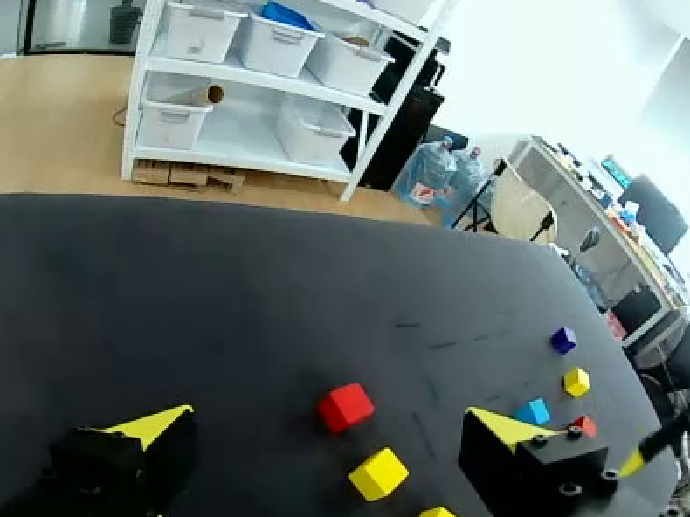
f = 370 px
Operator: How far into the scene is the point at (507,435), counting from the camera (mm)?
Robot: 80mm.
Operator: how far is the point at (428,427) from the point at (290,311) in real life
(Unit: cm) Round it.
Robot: 18cm.
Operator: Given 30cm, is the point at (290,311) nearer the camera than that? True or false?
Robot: False.
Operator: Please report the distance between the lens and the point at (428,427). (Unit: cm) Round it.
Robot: 33cm.
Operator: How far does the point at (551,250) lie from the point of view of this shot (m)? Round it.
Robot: 0.85m.
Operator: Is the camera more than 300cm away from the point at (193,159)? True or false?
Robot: False.
